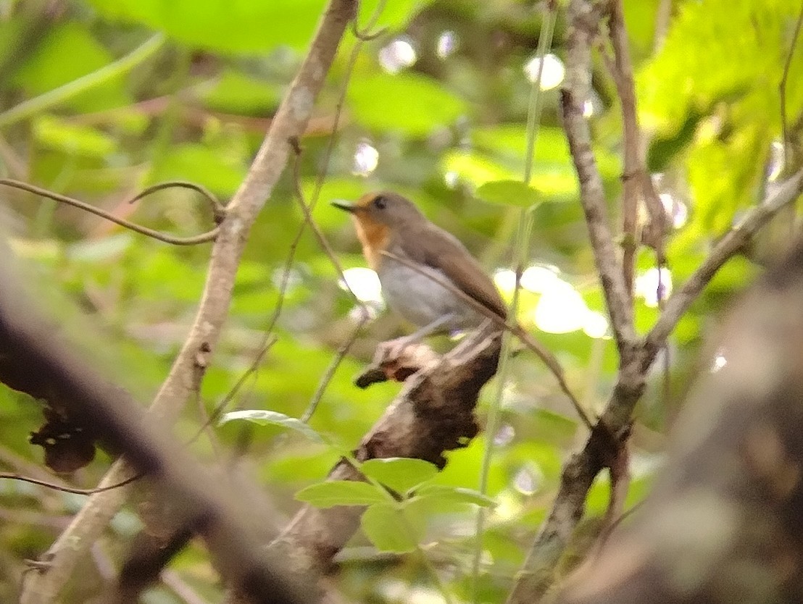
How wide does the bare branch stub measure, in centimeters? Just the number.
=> 4.2
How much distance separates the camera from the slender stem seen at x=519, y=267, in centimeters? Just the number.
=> 74.3
